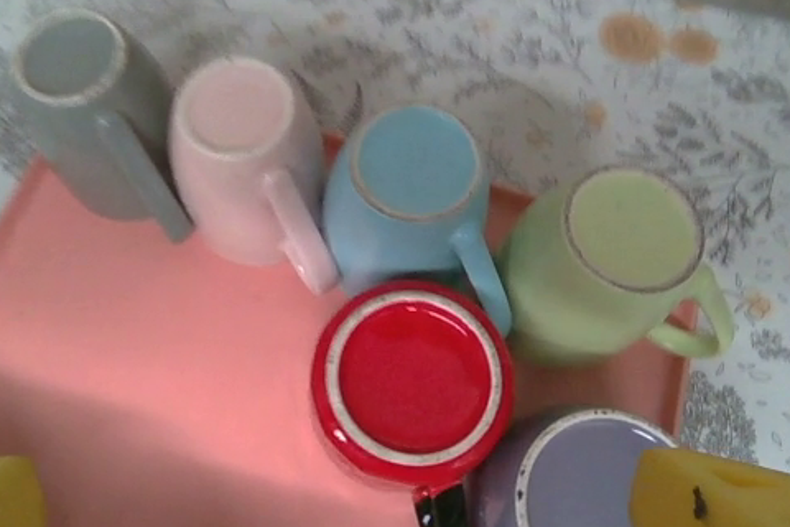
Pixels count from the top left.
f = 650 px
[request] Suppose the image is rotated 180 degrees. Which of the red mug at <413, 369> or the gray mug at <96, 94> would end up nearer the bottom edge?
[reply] the gray mug
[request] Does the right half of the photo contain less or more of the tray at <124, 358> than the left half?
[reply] less
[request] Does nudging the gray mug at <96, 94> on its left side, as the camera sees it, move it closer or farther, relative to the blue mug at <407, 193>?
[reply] closer
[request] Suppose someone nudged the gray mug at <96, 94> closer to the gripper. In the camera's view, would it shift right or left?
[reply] right
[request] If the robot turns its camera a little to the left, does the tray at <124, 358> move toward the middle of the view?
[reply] yes
